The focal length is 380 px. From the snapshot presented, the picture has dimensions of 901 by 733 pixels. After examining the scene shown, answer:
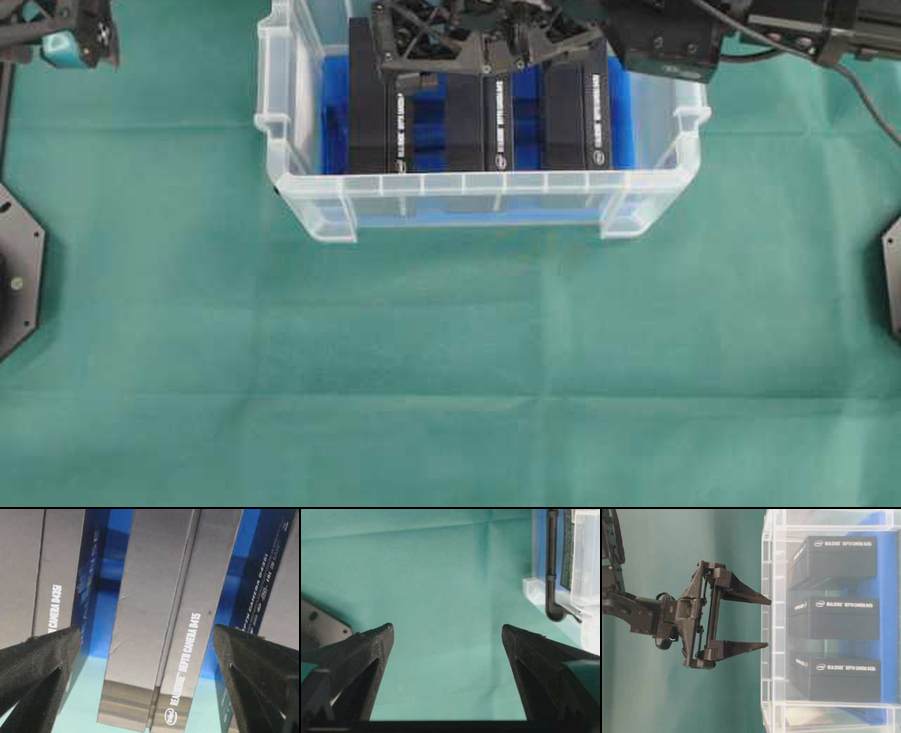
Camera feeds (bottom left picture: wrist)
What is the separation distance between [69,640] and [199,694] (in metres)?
0.205

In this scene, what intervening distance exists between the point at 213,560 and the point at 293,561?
4.1 cm

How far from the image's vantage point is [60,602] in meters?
0.218

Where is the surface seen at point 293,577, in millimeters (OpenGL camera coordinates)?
(75, 22, -199)

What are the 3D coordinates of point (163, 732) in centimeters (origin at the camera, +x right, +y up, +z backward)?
(0.8, -7.0, -24.1)

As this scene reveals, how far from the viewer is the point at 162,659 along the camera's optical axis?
0.225 meters

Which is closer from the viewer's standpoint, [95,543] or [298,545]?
[298,545]

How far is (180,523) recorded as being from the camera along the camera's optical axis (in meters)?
0.195

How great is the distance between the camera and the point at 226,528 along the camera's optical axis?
19.5 cm

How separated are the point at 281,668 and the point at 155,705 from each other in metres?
0.145

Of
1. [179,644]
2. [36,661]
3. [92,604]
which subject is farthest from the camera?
[92,604]

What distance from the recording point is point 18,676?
10.7 cm

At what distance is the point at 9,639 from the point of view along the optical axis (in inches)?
8.77

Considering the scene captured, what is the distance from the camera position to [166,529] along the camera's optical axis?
0.197 metres

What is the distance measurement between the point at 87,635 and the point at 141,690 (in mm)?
84

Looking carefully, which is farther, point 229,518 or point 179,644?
point 179,644

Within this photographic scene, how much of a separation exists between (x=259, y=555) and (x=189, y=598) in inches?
2.65

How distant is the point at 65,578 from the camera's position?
21.3cm

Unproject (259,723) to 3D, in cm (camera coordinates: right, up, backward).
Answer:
(3.4, -3.2, -11.9)

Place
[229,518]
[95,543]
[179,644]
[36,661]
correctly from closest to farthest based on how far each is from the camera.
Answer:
[36,661], [229,518], [179,644], [95,543]

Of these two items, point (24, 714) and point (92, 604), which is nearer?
point (24, 714)

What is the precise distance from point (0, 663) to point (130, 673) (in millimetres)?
128

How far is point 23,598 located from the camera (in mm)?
216
